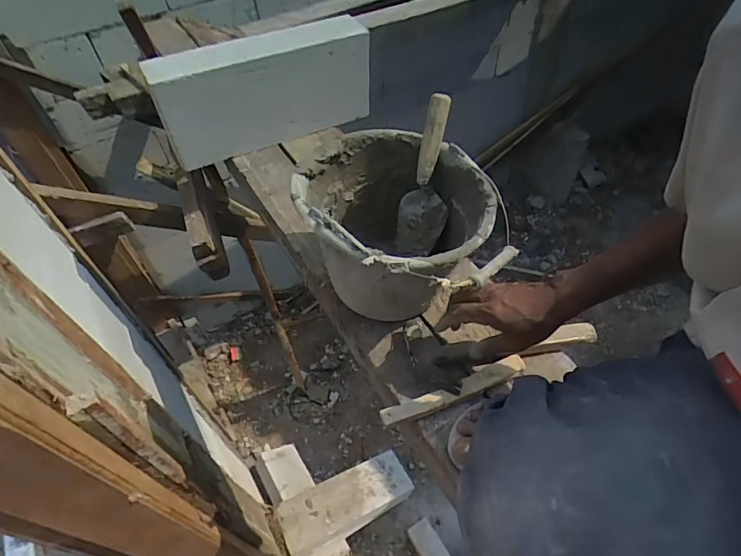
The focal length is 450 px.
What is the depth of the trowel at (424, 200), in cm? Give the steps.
Opposite edges: (434, 93), (420, 257)
Physical size ≈ 26.4 cm
Size in pixels = sqrt((434 - 420)^2 + (257 - 93)^2) = 165 px
Depth = focal length * physical size / size in pixels = 450 * 26.4 / 165 = 72.0 cm
